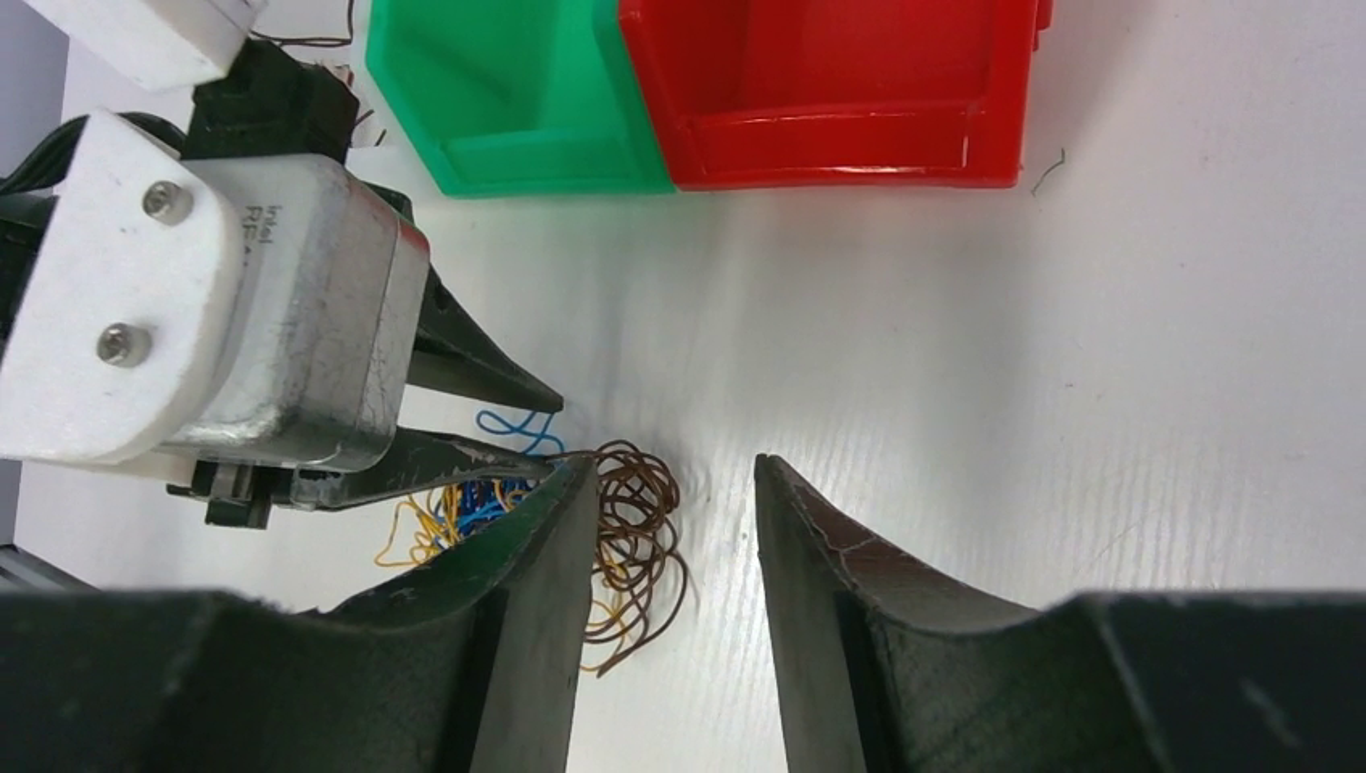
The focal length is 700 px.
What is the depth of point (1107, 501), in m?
0.222
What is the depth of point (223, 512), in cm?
19.9
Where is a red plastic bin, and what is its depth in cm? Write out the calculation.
Location: (922, 121)
Edge pixels: (643, 95), (1025, 95)
Apparent size = 1025 - 643 = 382 px
Real size ~ 12.0 cm
Depth = focal length * real size / apparent size = 700 * 12.0 / 382 = 22.0 cm
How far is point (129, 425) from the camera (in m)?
0.130
